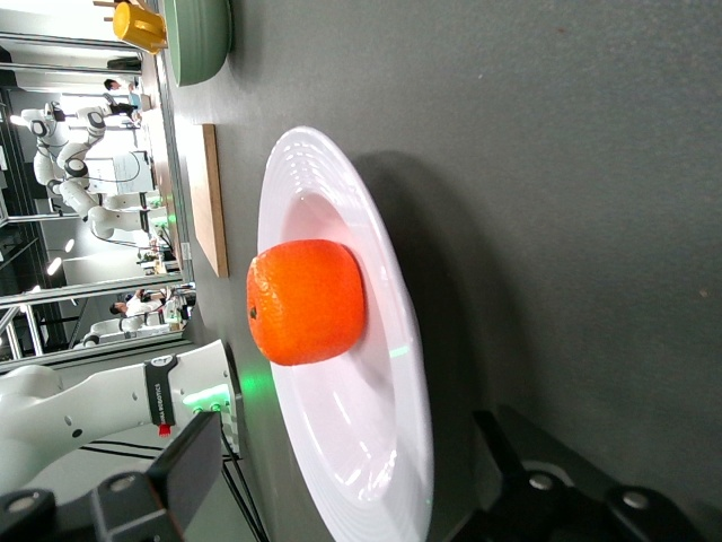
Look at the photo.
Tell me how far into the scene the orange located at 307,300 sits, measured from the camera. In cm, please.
21.1 cm.
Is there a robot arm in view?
Yes, there is.
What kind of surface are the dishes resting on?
A dark grey tabletop.
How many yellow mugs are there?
There is one yellow mug.
